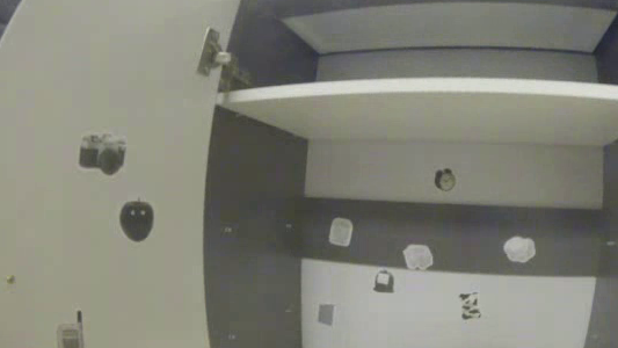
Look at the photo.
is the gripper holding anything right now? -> no gripper is visible in the photo, and nothing is seen being held.
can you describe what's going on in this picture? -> it's a grayish view of an open cabinet with a pale shelf inside and a light door swung out on the left. several small sticker-like pictures are scattered over the door and the back of the cabinet, including one that looks like a camera. the shelf itself looks empty.
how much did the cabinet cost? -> i can't tell what it cost from a photo.
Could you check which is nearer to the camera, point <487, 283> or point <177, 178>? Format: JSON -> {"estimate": "point <177, 178>"}
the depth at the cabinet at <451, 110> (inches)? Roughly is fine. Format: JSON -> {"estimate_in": 15}
